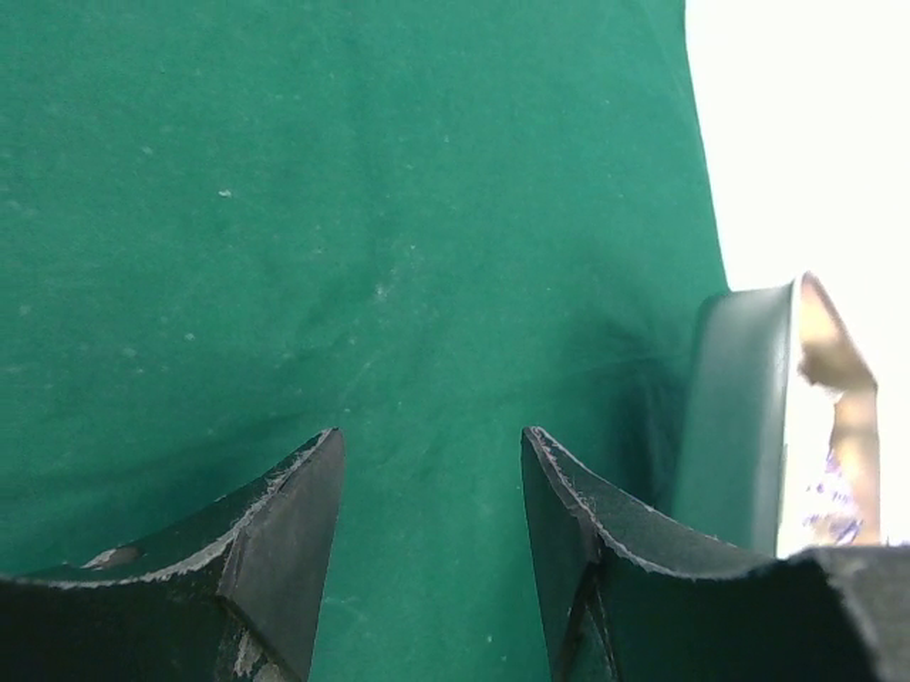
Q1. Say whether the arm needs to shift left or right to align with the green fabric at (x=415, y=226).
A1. The green fabric at (x=415, y=226)? left.

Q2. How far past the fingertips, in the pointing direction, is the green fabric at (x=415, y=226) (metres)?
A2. I'd say 0.107 m.

